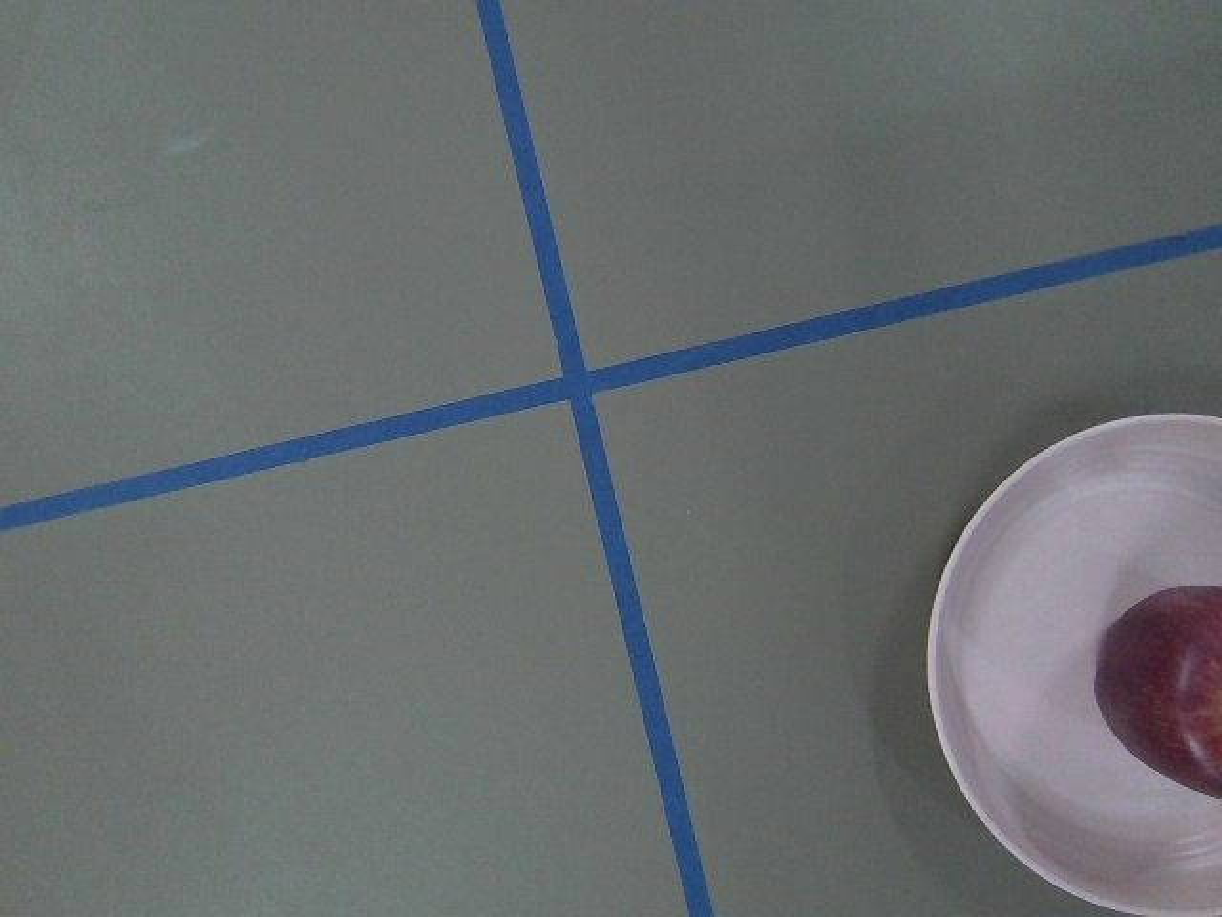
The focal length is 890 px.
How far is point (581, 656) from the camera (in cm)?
38.1
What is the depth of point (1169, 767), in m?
0.319
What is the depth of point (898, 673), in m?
0.380
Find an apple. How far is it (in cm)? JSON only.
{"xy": [1159, 650], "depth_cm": 32.4}
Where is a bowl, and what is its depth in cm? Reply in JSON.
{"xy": [1110, 520], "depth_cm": 37.3}
